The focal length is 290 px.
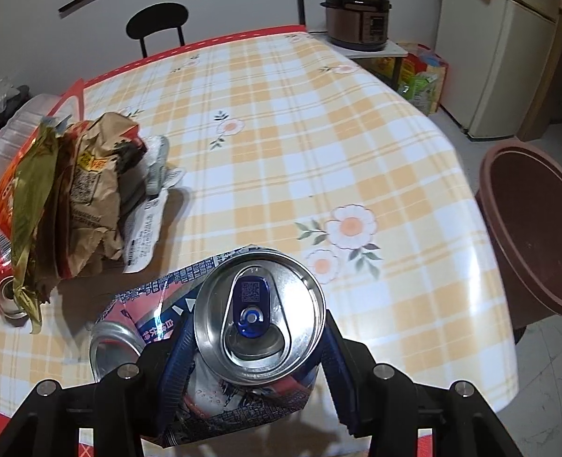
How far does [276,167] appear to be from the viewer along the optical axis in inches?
10.33

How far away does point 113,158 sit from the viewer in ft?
0.51

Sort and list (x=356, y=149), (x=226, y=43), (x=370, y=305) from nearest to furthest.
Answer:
(x=370, y=305) < (x=356, y=149) < (x=226, y=43)

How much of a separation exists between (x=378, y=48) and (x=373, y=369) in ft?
4.24

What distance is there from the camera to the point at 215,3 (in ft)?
3.23

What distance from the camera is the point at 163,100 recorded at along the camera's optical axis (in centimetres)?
35.9

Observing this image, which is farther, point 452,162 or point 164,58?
point 164,58

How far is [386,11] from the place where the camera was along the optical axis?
854mm

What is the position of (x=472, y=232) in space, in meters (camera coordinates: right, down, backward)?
(0.140, 0.001, -0.177)

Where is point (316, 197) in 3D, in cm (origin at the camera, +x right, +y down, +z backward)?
(2.9, -2.5, -23.8)

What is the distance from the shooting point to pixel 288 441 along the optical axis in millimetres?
145

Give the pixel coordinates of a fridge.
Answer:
(509,23)

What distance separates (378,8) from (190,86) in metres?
0.95

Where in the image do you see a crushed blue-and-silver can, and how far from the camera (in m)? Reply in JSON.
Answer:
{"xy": [257, 314], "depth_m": 0.105}

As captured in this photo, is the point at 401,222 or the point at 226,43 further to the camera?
the point at 226,43

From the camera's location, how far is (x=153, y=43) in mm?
1040

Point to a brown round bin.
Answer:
[546,230]

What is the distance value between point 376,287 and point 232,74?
0.35m

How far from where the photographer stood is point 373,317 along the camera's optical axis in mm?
180

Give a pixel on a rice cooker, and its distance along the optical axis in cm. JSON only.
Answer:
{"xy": [358, 19], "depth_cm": 87.6}

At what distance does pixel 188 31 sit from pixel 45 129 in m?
1.32
